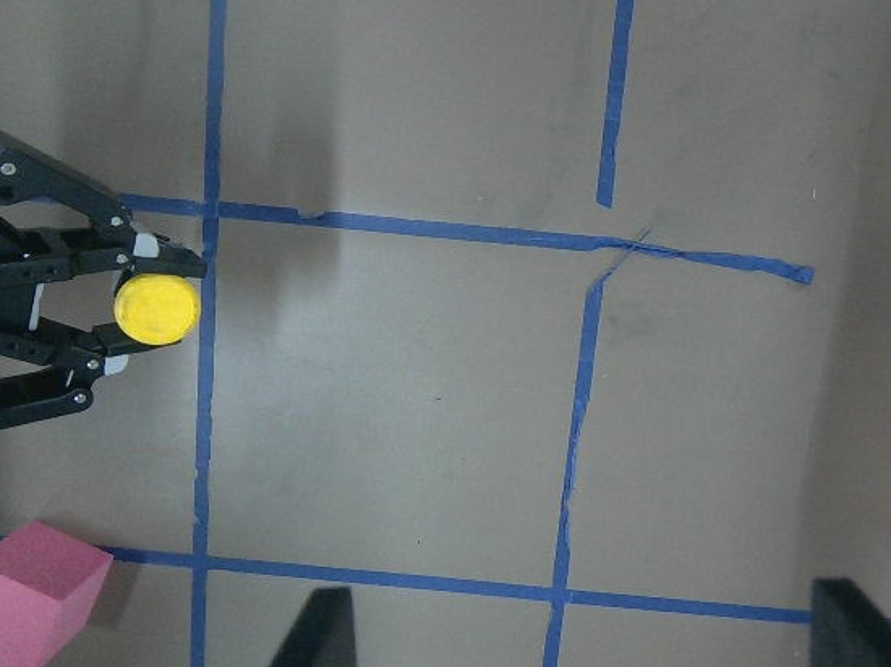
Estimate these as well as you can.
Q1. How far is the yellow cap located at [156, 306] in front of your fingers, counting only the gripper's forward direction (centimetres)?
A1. 20.9 centimetres or so.

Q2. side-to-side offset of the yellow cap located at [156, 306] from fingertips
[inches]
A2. Approximately 7.5 inches left.

